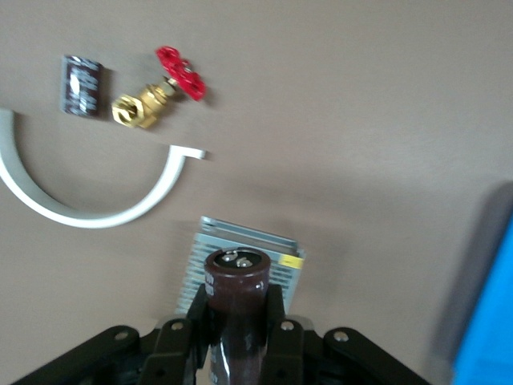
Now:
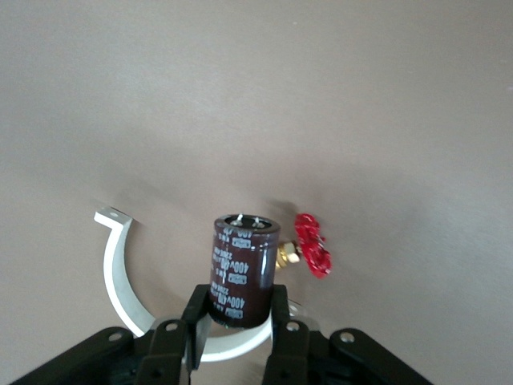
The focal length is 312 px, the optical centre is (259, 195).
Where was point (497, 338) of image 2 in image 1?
[374, 128]
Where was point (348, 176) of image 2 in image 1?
[202, 12]
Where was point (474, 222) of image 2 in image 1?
[324, 26]
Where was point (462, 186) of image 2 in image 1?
out of view
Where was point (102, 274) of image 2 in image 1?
[0, 178]
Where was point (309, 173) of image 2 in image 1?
[166, 18]
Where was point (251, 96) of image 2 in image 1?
out of view
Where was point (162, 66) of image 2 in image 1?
out of view
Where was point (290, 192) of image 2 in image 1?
[155, 41]
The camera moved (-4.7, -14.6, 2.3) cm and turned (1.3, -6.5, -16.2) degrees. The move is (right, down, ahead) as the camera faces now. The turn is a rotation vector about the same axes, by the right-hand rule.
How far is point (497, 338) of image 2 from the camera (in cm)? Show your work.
Match in image 1: (374, 128)
Lens distortion: small
With the camera's turn undone = (374, 128) rotated by (-1.3, 6.5, 16.2) degrees = (429, 173)
Shift in y = 173 - 338 = -165 px
Pixels from centre = 173 - 195 = -22 px
Depth = (focal length × move down - pixels from centre × move ahead) / shift = (312 × (-14.6) - (-22) × 2.3) / (-165) = (-4555.2 - (-50.6)) / (-165) = -4504.6 / (-165) = 27.3 cm
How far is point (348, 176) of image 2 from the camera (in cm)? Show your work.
Match in image 1: (202, 12)
Lens distortion: small
With the camera's turn undone = (202, 12) rotated by (-1.3, 6.5, 16.2) degrees = (289, 19)
Shift in y = 19 - 176 = -157 px
Pixels from centre = 19 - 195 = -176 px
Depth = (focal length × move down - pixels from centre × move ahead) / shift = (312 × (-14.6) - (-176) × 2.3) / (-157) = (-4555.2 - (-404.8)) / (-157) = -4150.4 / (-157) = 26.4 cm
